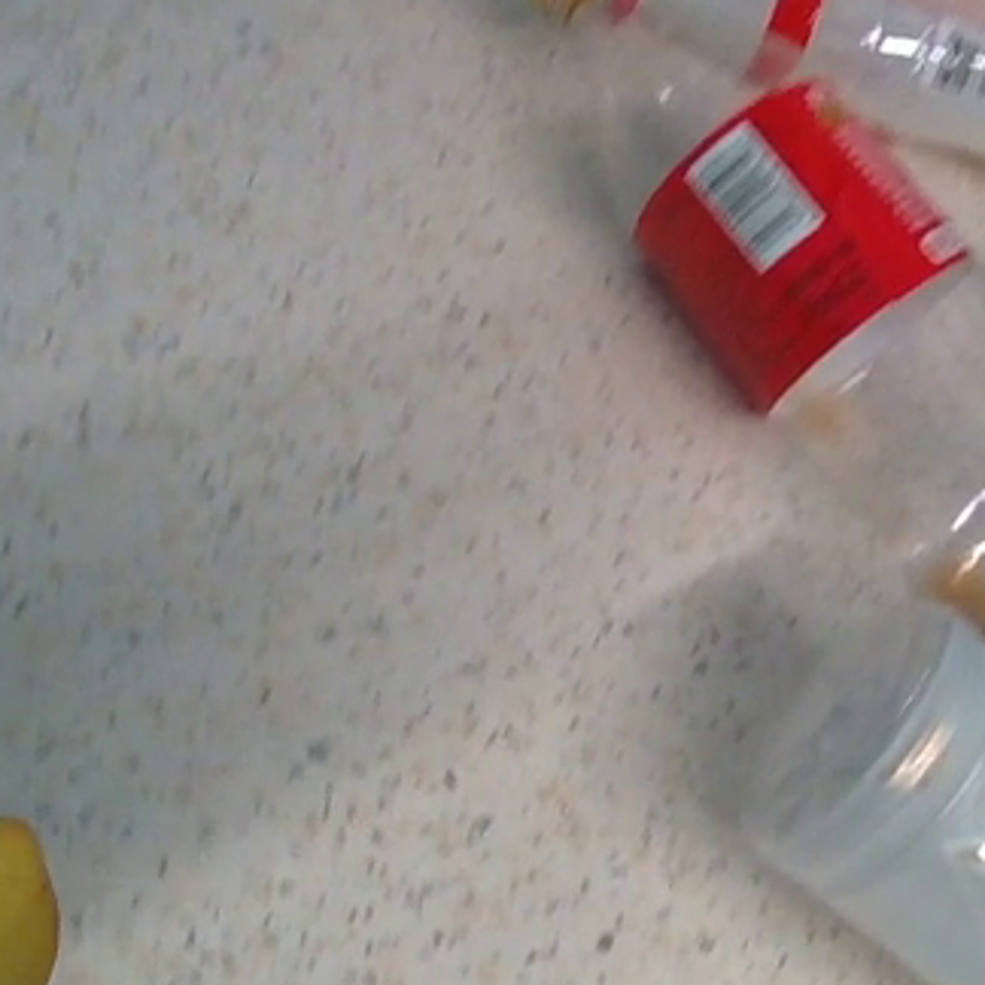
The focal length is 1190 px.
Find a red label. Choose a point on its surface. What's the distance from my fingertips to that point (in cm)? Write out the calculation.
Where the fingertips would meet: at (633, 892), depth ≈ 9.3 cm
Red label: at (788, 229), depth ≈ 29.9 cm
Forward = object depth - fingertip depth = 29.9 - 9.3 = 20.6 cm
Right of the fingertips ≈ 4.2 cm
Down from the fingertips ≈ -9.2 cm
Straight-line distance = √(forward² + right² + down²) = √(20.6² + 4.2² + (-9.2)²) = 22.9 cm
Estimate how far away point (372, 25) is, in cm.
35.6
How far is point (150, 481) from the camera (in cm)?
26.1
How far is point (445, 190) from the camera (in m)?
0.337
